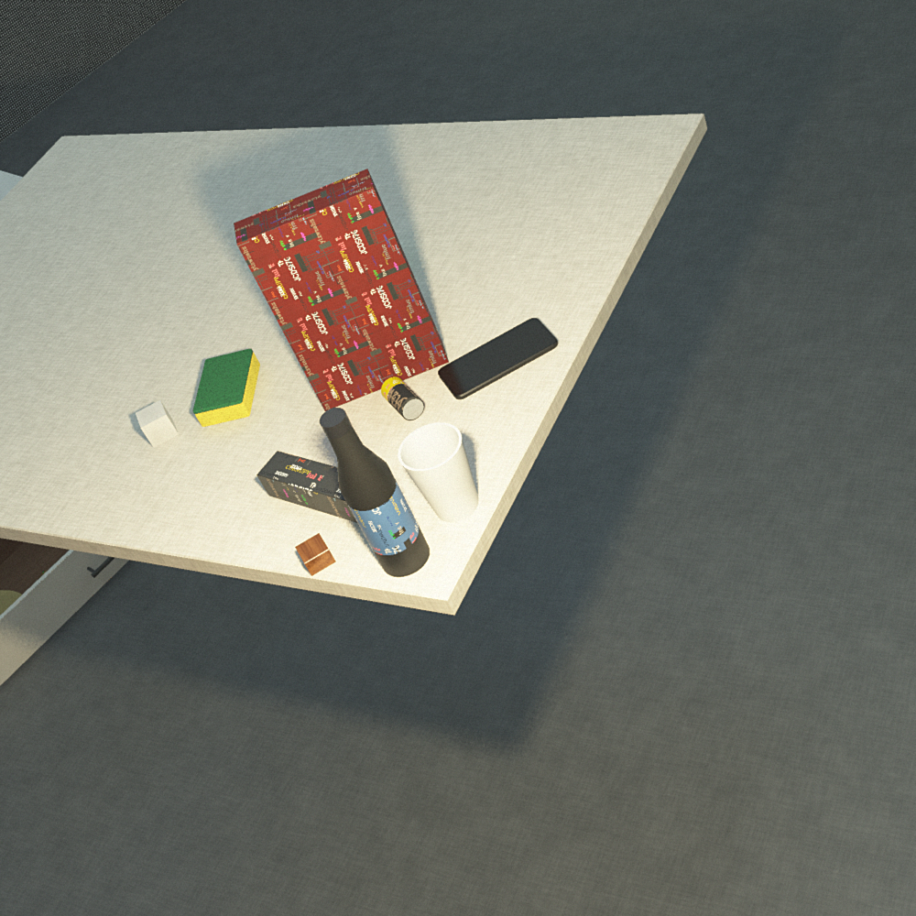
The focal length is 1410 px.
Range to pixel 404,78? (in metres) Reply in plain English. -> Its depth is about 4.36m.
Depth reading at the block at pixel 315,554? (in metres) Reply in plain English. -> Around 1.66m.
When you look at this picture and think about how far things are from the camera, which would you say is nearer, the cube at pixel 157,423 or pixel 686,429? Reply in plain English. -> The cube at pixel 157,423 is in front.
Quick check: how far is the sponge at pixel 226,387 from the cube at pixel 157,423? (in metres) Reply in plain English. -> Looks like 0.11m.
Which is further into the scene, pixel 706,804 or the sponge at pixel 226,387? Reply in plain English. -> Pixel 706,804 is deeper.
